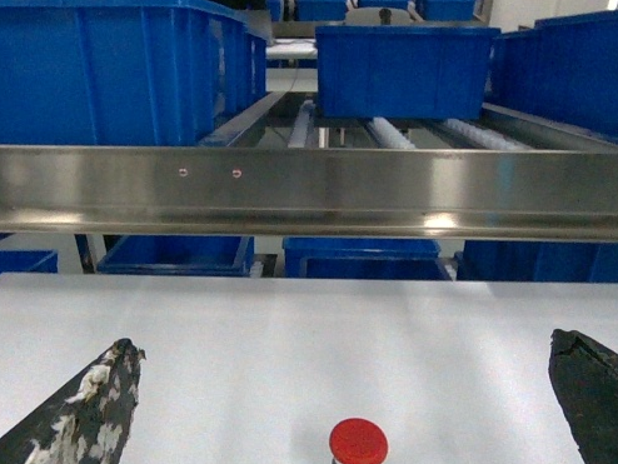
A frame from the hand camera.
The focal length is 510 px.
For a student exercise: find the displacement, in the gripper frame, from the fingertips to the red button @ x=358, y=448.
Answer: right: 2.7 cm, down: 21.2 cm, forward: 13.6 cm
